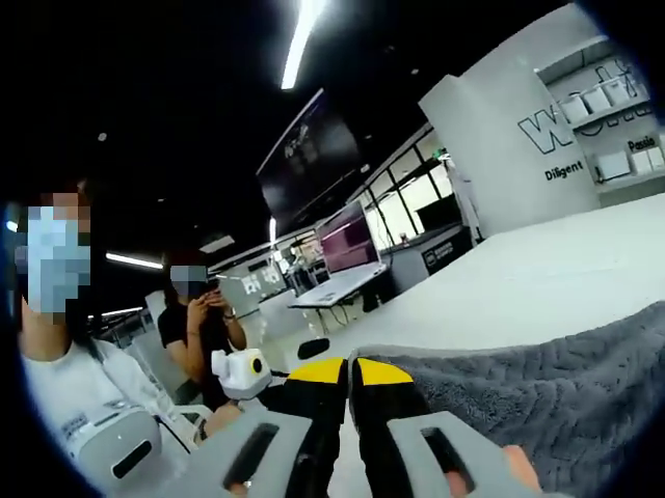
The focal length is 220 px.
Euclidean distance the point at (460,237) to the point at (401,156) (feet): 8.2
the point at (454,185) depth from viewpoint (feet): 7.8
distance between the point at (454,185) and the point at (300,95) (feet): 6.9
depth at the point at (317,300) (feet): 2.2
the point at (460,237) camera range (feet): 8.1
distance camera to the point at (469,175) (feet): 7.6
